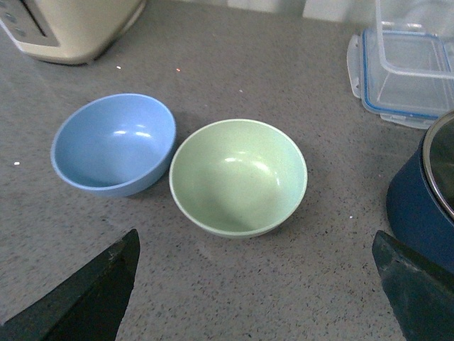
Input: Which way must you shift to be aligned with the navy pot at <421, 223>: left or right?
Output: right
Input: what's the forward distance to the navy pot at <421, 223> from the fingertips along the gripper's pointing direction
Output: about 11.5 centimeters
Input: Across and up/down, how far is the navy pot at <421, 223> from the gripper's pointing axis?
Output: right by 16.2 centimeters, down by 9.0 centimeters
